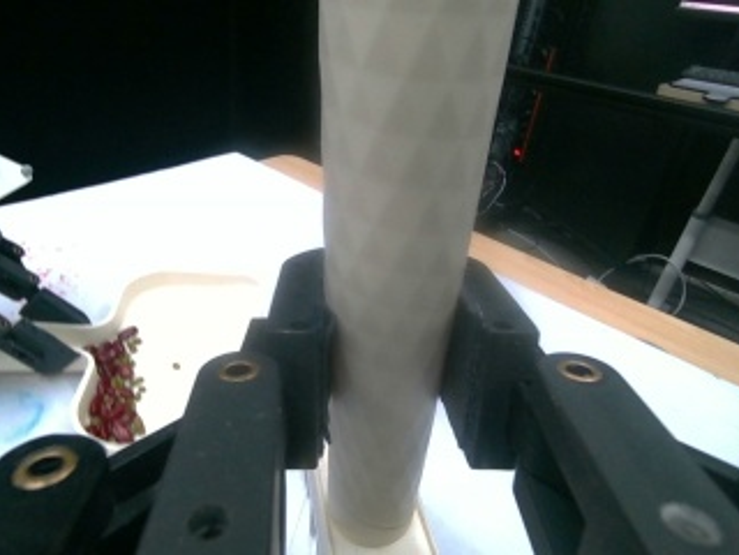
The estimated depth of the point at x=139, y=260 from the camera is 437 millimetres.
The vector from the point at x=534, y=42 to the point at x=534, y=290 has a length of 1687 millimetres.
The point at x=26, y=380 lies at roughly 305 millimetres from the camera.
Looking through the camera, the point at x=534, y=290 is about 500 millimetres away.
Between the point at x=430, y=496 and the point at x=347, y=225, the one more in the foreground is the point at x=347, y=225.
